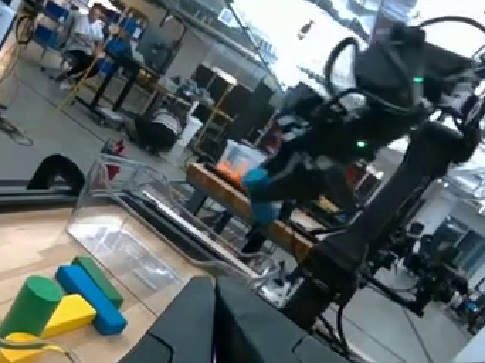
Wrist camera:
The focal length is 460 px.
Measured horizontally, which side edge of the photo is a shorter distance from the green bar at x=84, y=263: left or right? Left.
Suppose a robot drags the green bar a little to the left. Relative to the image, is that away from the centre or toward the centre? Away from the centre.
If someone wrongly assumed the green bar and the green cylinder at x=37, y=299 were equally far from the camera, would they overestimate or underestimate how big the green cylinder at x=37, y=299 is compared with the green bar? Overestimate.
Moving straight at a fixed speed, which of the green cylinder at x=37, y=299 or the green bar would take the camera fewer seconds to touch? The green cylinder.
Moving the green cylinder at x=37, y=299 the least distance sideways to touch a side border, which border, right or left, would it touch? Left.
